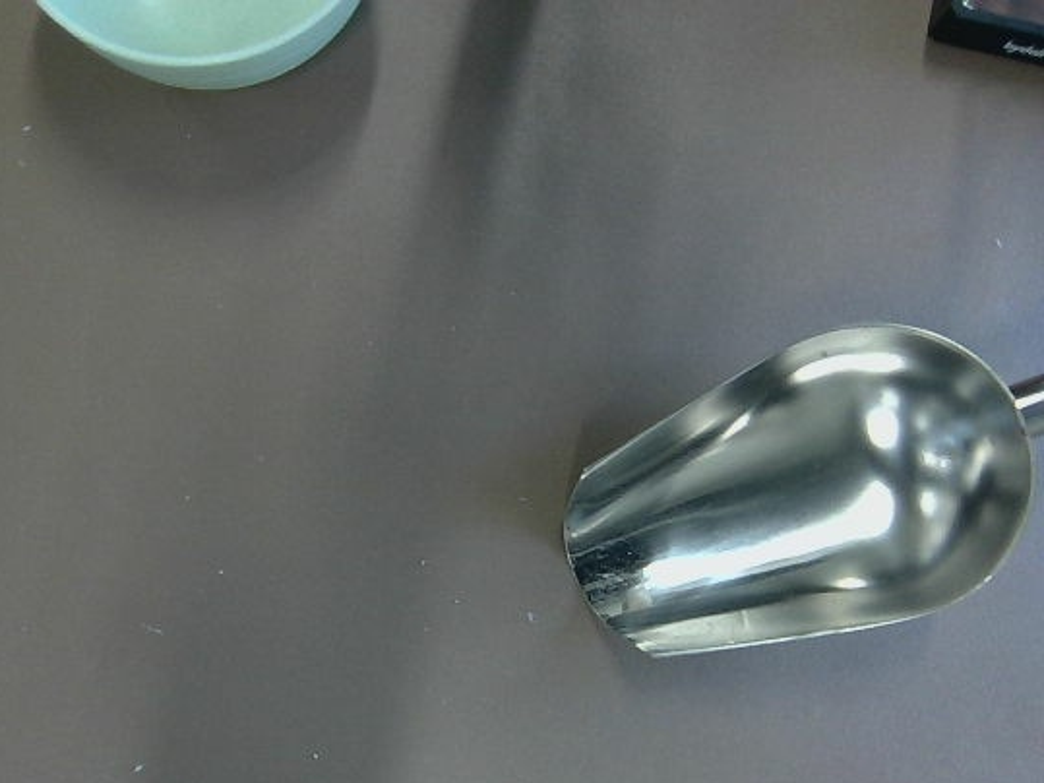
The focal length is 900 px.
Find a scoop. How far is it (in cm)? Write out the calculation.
Location: (802, 493)
Opposite edges: (787, 347), (828, 634)
Apparent size = √((828 - 787)² + (634 - 347)²) = 290 px
True size ≈ 9.8 cm
Depth = focal length · true size / apparent size = 900 · 9.8 / 290 = 30.4 cm
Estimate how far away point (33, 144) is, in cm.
34.8
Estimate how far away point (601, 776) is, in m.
0.321
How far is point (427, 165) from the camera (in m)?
0.343
